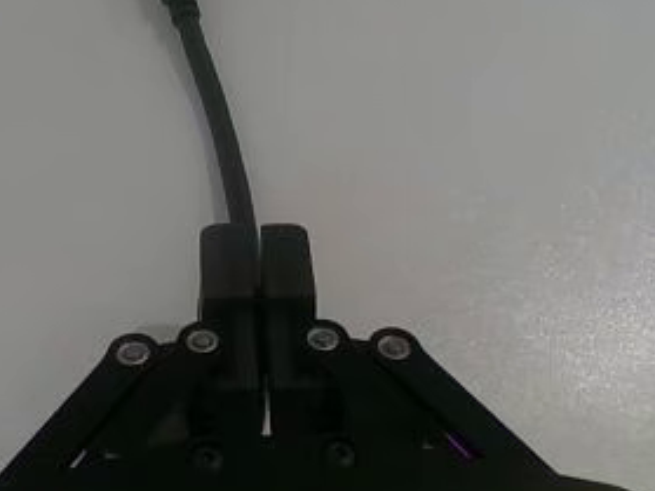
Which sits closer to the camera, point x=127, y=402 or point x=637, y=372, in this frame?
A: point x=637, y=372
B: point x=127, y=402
B: point x=127, y=402
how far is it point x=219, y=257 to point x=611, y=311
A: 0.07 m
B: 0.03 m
A: 0.07 m
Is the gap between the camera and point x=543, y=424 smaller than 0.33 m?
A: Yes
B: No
A: Yes
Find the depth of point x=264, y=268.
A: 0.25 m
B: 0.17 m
B: 0.17 m
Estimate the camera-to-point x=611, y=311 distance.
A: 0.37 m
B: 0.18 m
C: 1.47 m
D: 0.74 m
B: 0.18 m
